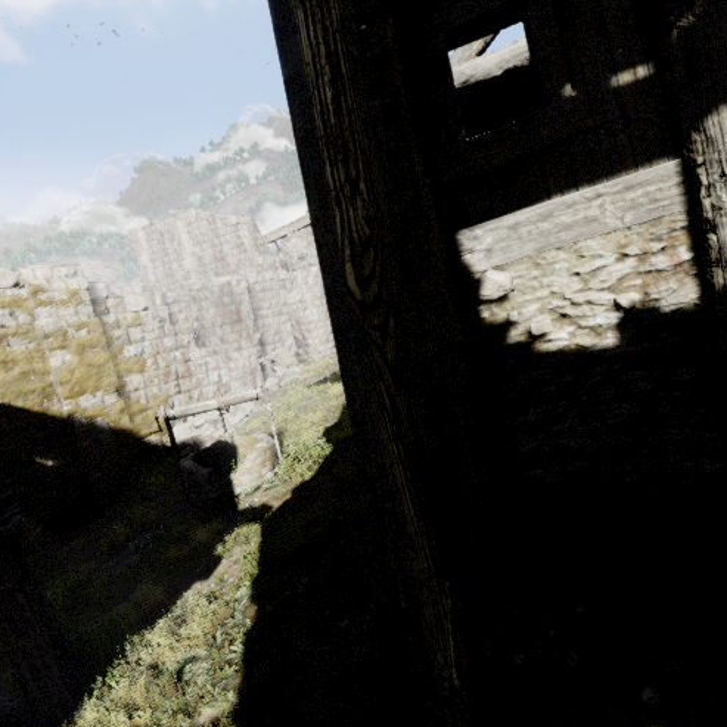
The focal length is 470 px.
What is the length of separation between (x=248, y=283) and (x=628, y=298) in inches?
913

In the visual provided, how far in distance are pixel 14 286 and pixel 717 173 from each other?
1487cm

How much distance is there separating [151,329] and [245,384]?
380cm

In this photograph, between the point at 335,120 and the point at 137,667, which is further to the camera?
the point at 137,667

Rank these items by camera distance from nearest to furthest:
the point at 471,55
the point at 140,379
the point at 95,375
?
1. the point at 471,55
2. the point at 95,375
3. the point at 140,379

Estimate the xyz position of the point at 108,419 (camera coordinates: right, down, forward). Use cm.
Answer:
(-714, 158, 1390)

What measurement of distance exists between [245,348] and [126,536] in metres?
8.38

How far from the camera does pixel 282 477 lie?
32.7 feet

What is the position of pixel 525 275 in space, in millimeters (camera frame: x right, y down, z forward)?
(1495, -812, 4231)

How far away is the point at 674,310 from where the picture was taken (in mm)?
3896

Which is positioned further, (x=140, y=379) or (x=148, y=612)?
(x=140, y=379)

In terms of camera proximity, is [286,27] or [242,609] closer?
[286,27]

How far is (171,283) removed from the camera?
35.5m

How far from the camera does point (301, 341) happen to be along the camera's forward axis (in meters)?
21.6

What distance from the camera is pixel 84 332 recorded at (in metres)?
13.7

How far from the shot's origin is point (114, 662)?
5.73m

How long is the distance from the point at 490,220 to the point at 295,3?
2497 mm

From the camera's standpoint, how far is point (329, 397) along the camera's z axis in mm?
14234

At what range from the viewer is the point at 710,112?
338 cm

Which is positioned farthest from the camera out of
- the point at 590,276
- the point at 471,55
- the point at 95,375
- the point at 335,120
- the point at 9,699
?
the point at 95,375

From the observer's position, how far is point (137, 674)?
17.2ft

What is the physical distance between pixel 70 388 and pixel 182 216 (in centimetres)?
2304

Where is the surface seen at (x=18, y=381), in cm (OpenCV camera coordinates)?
(-862, 45, 1257)
